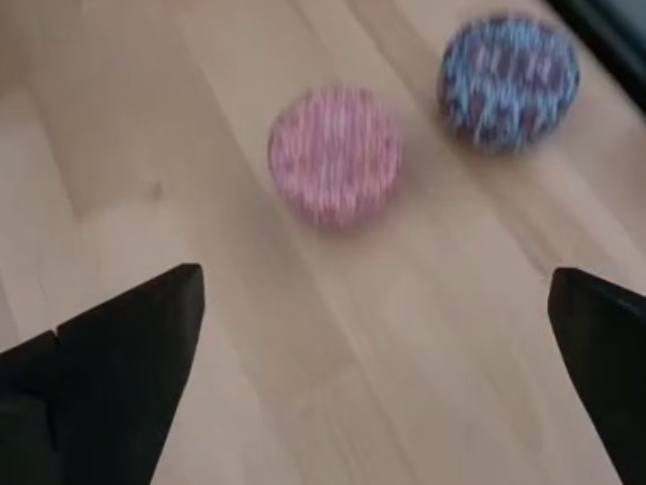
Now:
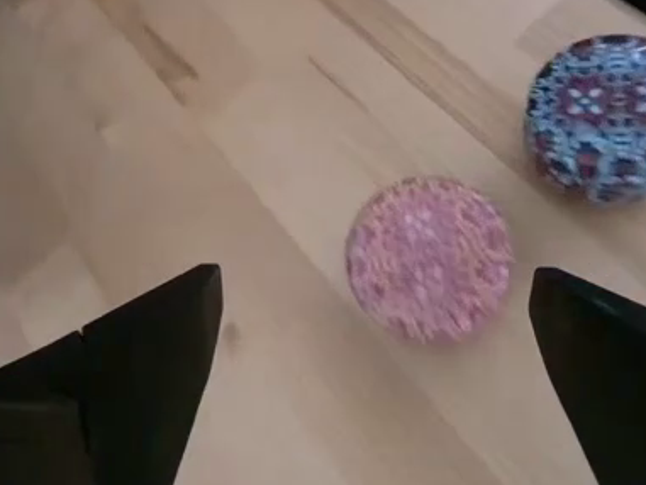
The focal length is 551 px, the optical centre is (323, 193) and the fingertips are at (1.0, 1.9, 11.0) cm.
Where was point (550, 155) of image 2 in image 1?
[451, 95]
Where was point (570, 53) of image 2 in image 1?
[488, 22]
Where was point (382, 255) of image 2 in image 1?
[299, 140]
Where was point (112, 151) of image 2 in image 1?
[85, 19]
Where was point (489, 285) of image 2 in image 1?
[377, 178]
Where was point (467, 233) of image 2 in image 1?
[371, 134]
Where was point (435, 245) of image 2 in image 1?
[343, 140]
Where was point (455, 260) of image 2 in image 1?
[356, 153]
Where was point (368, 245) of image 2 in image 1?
[290, 130]
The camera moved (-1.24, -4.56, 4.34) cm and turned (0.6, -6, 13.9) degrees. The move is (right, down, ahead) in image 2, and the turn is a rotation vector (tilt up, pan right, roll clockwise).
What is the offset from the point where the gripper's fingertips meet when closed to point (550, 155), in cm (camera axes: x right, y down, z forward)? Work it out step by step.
Same point in image 1: (451, 95)
Lens distortion: small
With the camera's turn undone = (451, 95) rotated by (-0.6, 6, -13.9) degrees = (485, 63)
Parallax in y = 63 − 155 = -92 px
Pixels from centre = 63 − 193 = -130 px
Depth = (focal length × move down − pixels from centre × move ahead) / parallax = (551 × (-4.56) − (-130) × 4.34) / (-92) = (-2512.56 − (-564.2)) / (-92) = -1948.36 / (-92) = 21.2 cm
Right of the camera = (x − centre x) × depth / focal length = (550 − 323) × 21.2 / 551 = 8.7 cm
Down from the camera = (y − centre y) × depth / focal length = (155 − 193) × 21.2 / 551 = -1.5 cm
Offset = (right, down, depth) − fingertips = (8.7, -1.5, 21.2) − (1.0, 1.9, 11.0) = (7.7, -3.4, 10.2) cm
Between the fingers? no
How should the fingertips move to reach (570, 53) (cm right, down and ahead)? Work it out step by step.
Same point in image 1: (488, 22)
Lens distortion: small
With the camera's turn undone = (488, 22) rotated by (-0.6, 6, -13.9) degrees = (504, -20)
Parallax in y = -20 − 53 = -73 px
Pixels from centre = -20 − 193 = -213 px
Depth = (focal length × move down − pixels from centre × move ahead) / parallax = (551 × (-4.56) − (-213) × 4.34) / (-73) = (-2512.56 − (-924.42)) / (-73) = -1588.14 / (-73) = 21.8 cm
Right of the camera = (x − centre x) × depth / focal length = (570 − 323) × 21.8 / 551 = 9.8 cm
Down from the camera = (y − centre y) × depth / focal length = (53 − 193) × 21.8 / 551 = -5.5 cm
Offset = (right, down, depth) − fingertips = (9.8, -5.5, 21.8) − (1.0, 1.9, 11.0) = (8.8, -7.4, 10.8) cm
Between the fingers? no
